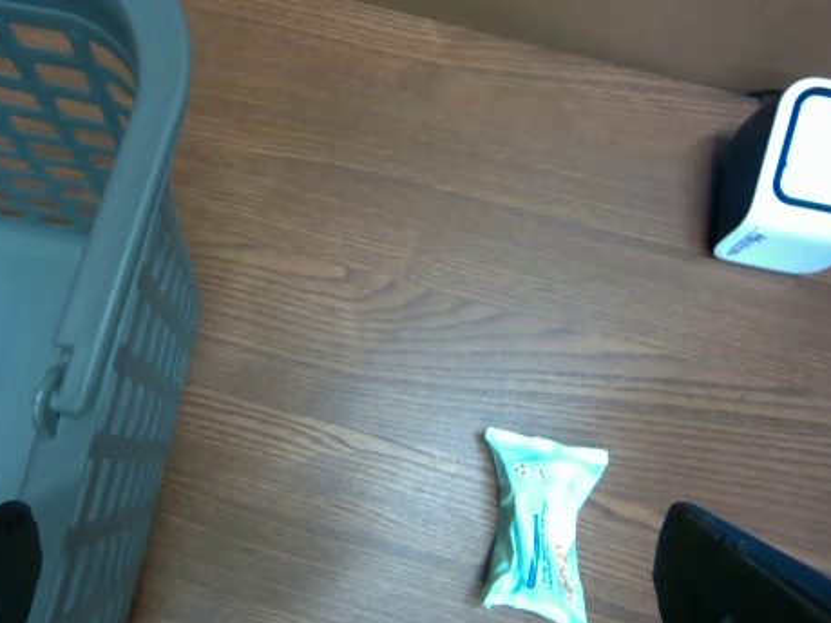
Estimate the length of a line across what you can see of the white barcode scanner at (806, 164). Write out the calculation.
Physical size ≈ 14.0 cm
Endpoints: (780, 270), (828, 80)
Apparent size = sqrt((828 - 780)^2 + (270 - 80)^2) = 196 px
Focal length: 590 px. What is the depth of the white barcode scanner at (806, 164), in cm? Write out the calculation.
Depth = focal length * physical size / apparent size = 590 * 14.0 / 196 = 42.1 cm
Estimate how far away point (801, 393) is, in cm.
45.8
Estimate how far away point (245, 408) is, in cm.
44.8
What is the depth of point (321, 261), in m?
0.478
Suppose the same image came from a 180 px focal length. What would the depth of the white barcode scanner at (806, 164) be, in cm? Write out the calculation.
Depth = focal length * physical size / apparent size = 180 * 14.0 / 196 = 12.9 cm
